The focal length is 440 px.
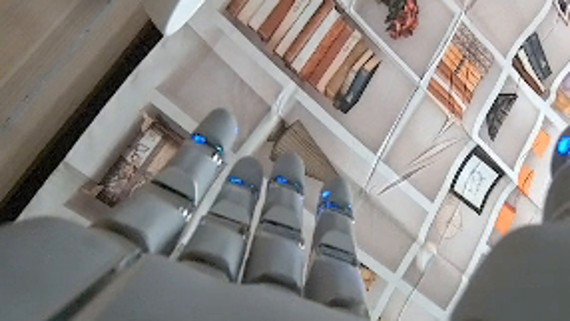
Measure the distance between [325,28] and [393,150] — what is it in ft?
0.78

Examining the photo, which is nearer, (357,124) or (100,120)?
(100,120)

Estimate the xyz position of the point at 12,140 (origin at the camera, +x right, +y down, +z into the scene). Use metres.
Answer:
(-0.271, -0.018, 0.508)

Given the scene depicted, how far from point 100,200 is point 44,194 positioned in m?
0.07

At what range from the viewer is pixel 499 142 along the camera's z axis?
893mm

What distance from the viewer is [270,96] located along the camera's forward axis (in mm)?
741

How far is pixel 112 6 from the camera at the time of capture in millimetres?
493

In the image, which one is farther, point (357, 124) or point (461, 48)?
point (461, 48)

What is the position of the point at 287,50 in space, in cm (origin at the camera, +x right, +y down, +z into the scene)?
(1.1, -16.9, 75.4)

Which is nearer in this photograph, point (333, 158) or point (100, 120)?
point (100, 120)

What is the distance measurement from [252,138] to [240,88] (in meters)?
0.07

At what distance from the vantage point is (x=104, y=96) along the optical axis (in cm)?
68.1

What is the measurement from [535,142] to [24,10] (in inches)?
37.36

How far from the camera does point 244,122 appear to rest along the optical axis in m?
0.73

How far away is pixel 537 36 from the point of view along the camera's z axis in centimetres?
93.7

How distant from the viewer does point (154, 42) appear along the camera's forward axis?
27.55 inches

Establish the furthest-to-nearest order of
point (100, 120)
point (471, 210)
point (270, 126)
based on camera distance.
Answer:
point (471, 210) > point (270, 126) > point (100, 120)

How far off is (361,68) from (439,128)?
19.8 cm

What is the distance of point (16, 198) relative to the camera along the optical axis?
65.0 centimetres

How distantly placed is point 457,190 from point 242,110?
45.2cm

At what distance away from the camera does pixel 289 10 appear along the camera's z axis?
757 millimetres

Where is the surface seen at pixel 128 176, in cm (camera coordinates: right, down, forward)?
(-21.7, 2.2, 68.1)

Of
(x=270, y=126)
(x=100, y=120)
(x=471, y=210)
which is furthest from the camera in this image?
(x=471, y=210)
